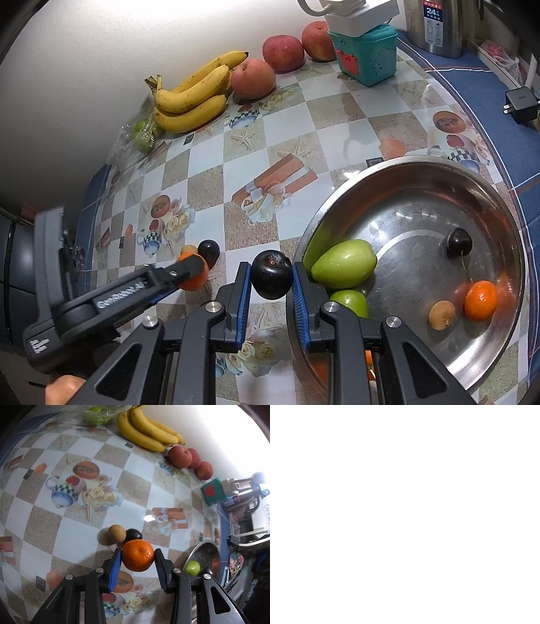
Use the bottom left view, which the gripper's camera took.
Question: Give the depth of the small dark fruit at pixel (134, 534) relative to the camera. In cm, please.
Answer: Depth: 15.2 centimetres.

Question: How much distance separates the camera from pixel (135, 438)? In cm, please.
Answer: 19.7 centimetres or so.

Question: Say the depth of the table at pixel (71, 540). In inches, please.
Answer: 5.1 inches from the camera.

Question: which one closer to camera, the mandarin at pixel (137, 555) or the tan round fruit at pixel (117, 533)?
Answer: That's the mandarin.

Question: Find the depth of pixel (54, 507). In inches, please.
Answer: Close to 4.9 inches.

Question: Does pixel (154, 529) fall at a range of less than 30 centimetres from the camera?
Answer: yes

